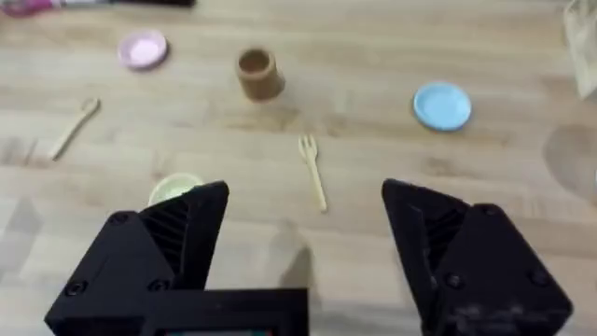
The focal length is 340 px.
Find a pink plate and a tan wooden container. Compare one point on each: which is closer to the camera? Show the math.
Pink plate: at (143, 49), depth ≈ 56.7 cm
Tan wooden container: at (256, 74), depth ≈ 46.7 cm
Depths: 46.7 < 56.7
Closer: tan wooden container
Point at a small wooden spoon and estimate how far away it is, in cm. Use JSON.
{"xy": [74, 126], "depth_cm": 51.4}
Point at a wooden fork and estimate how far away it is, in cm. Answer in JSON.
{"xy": [312, 172], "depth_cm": 46.1}
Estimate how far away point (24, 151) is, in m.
0.500
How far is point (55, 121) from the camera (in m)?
0.520
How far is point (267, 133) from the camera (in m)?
0.494
